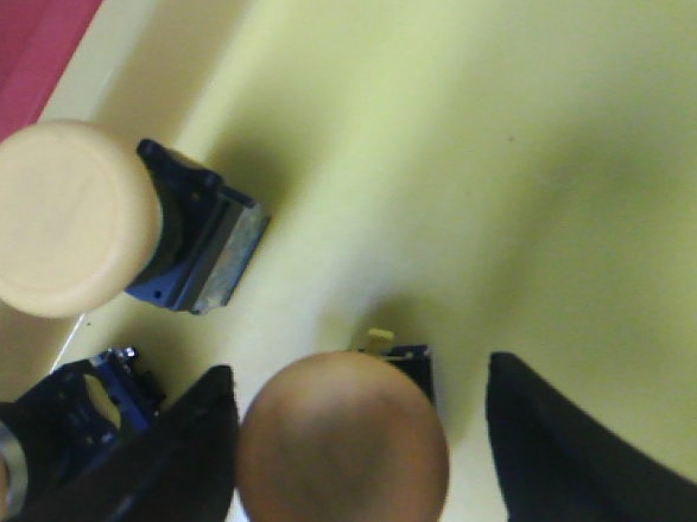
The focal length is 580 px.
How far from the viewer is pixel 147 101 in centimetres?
17.8

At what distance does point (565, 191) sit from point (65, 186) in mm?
132

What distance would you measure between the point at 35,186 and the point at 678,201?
163 millimetres

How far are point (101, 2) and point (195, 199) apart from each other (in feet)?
0.219

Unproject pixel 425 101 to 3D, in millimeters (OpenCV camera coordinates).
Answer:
(24, -50, 180)

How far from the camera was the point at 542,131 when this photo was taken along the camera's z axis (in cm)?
17.4

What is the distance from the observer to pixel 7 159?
0.377 feet

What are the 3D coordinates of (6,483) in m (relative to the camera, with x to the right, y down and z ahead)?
(-0.067, 0.044, 0.118)

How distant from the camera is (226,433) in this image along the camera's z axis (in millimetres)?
94

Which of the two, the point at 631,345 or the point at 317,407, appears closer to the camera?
the point at 317,407

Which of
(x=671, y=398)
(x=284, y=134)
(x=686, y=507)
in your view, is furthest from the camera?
(x=284, y=134)

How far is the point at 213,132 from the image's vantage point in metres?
0.191

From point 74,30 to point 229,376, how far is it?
11.9 cm

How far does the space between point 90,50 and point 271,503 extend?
0.441 feet

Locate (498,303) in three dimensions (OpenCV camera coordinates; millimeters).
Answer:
(45, 13, 174)

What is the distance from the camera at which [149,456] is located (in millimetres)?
81

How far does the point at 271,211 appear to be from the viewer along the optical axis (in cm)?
18.7

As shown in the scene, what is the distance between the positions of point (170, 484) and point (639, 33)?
6.76 inches

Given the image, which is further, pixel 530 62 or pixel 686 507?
pixel 530 62

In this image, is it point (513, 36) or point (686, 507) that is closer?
point (686, 507)

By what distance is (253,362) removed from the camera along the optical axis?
0.612 ft

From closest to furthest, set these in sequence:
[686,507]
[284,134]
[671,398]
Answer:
1. [686,507]
2. [671,398]
3. [284,134]

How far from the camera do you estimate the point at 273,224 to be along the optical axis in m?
0.187
